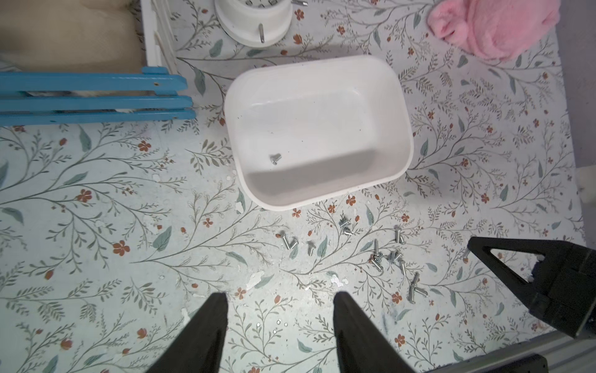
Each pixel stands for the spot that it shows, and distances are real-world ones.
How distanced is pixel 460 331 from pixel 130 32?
2.114ft

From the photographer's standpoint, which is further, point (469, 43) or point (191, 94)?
point (469, 43)

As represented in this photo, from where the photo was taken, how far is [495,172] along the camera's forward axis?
389 millimetres

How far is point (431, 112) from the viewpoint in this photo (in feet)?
1.21

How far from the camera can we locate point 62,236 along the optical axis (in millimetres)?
256

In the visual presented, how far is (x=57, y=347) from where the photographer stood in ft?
0.82

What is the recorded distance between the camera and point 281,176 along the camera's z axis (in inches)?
12.27

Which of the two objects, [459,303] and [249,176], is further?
[459,303]

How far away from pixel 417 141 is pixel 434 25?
20.3 centimetres

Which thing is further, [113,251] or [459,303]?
[459,303]

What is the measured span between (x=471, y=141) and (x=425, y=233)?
18.7 centimetres

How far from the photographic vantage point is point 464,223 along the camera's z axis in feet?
1.21

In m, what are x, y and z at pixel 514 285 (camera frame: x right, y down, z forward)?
(0.249, 0.102, 0.226)

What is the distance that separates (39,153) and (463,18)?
2.221ft

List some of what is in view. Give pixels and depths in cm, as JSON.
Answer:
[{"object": "tabletop", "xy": [129, 193], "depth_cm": 27.4}, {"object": "box", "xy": [322, 129], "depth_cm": 32.5}]

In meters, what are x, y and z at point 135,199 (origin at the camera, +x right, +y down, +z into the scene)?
(-0.197, 0.017, 0.275)

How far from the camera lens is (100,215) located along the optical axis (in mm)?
266

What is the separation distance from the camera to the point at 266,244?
0.997 ft
